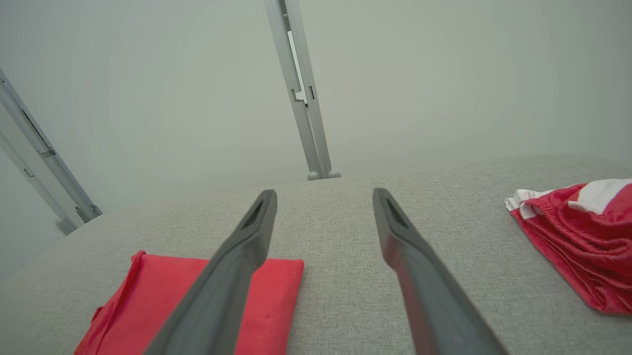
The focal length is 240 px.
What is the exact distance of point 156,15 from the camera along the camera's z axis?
631mm

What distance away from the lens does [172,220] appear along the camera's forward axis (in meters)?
0.441

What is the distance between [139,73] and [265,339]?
33.18 inches

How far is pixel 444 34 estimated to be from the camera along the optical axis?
559 mm

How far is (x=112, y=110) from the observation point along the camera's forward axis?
790 millimetres

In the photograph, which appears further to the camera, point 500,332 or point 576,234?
point 576,234

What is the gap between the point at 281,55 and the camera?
642mm

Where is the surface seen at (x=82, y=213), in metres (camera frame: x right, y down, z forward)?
(-0.997, 0.161, 1.003)

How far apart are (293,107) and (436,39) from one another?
395mm

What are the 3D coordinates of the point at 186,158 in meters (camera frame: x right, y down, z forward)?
(-0.449, -0.060, 0.843)

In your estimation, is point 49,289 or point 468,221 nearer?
point 468,221

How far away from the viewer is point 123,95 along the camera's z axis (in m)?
0.759

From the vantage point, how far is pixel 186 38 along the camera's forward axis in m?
0.652

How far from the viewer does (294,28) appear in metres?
0.603

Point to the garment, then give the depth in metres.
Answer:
[163,296], 0.228 metres

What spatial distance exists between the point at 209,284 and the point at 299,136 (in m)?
0.696

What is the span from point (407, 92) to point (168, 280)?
2.086 ft

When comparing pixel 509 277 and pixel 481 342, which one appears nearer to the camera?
pixel 481 342
